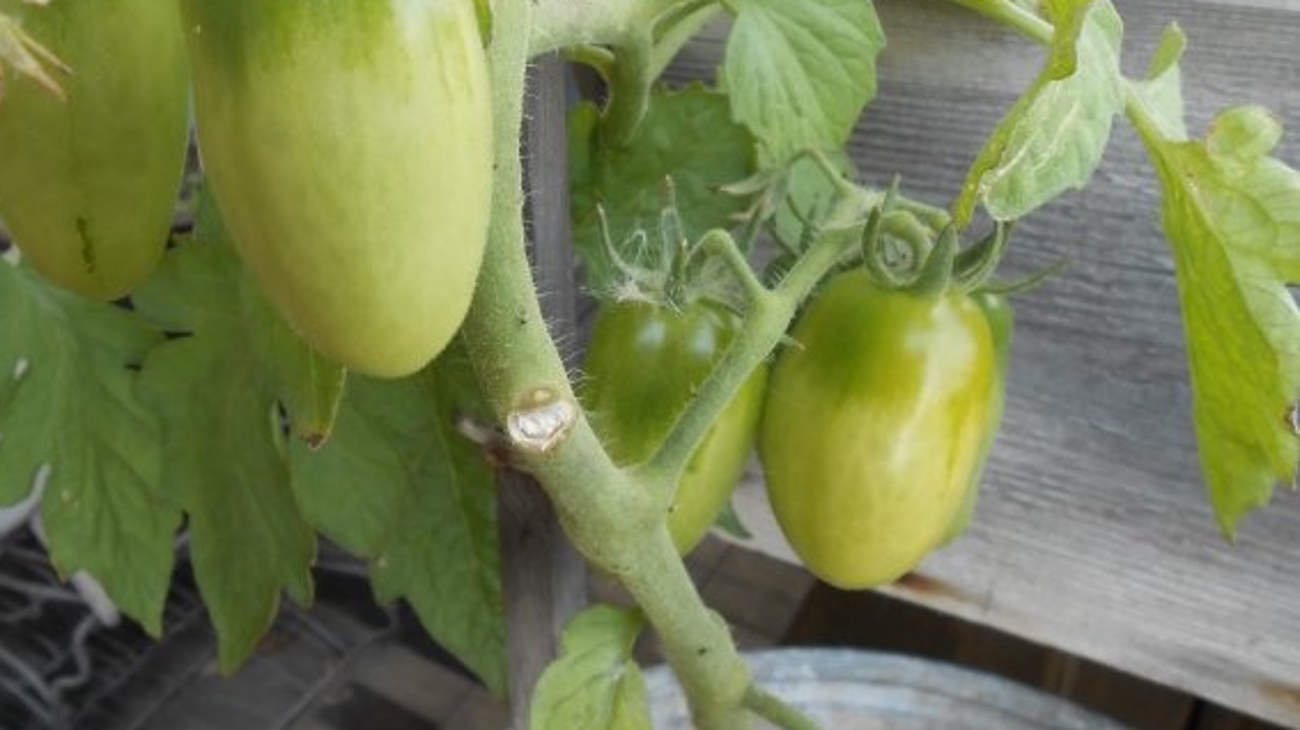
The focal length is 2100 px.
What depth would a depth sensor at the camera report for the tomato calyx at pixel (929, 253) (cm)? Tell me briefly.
Roughly 41.8 centimetres.

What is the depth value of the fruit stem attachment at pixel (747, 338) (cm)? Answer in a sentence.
Its depth is about 39.5 centimetres.

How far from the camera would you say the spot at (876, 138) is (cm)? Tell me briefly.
Around 51.0 centimetres.

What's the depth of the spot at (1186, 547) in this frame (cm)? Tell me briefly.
50.8 centimetres or so.

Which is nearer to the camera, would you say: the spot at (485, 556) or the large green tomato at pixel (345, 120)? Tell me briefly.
Closer: the large green tomato at pixel (345, 120)

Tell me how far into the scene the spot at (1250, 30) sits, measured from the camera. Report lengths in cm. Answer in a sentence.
It's roughly 45.6 centimetres from the lens.

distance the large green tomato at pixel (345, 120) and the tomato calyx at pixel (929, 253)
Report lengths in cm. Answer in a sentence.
My estimate is 17.2 centimetres.

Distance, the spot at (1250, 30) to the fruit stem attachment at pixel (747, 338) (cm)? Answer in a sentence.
I'd say 14.7 centimetres.

